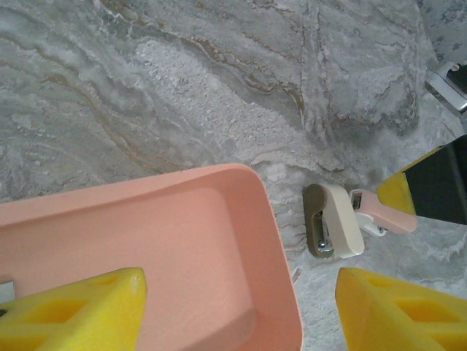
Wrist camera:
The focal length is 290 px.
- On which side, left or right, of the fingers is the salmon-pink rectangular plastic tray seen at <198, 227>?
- Left
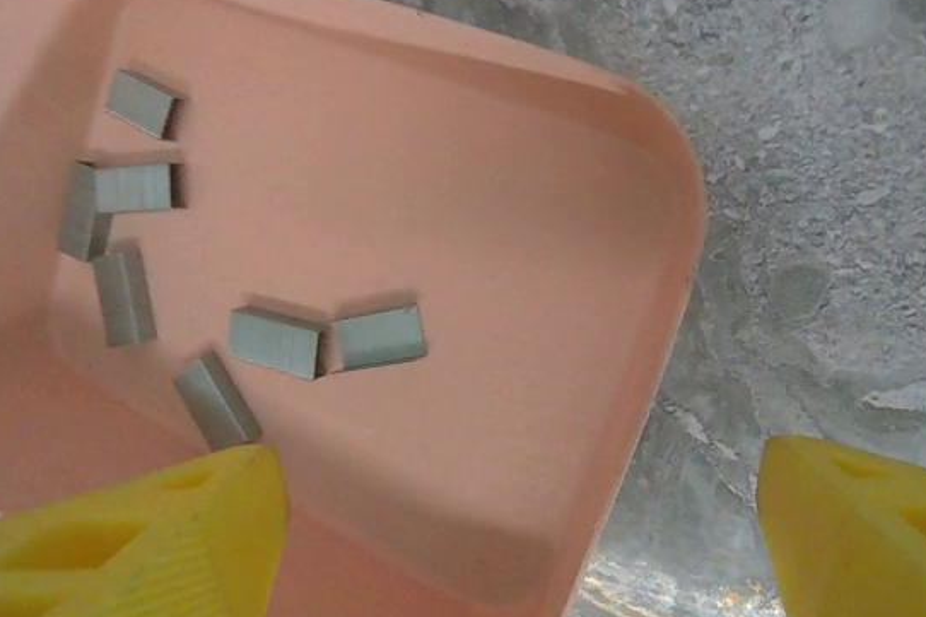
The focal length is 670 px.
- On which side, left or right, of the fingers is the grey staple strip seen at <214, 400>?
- Left
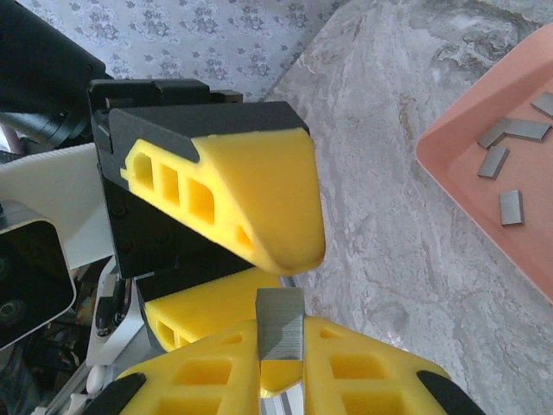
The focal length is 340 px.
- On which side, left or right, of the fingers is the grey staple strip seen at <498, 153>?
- Right
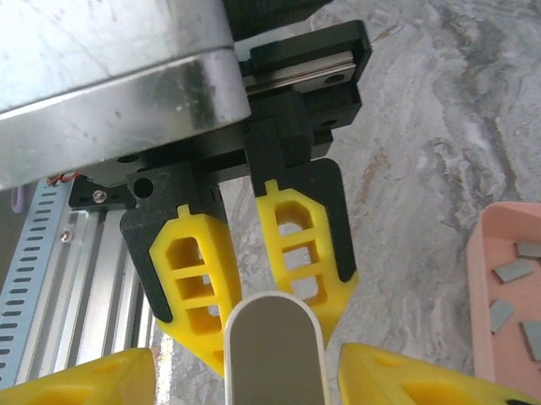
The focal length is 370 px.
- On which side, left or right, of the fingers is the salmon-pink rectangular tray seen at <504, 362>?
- Right
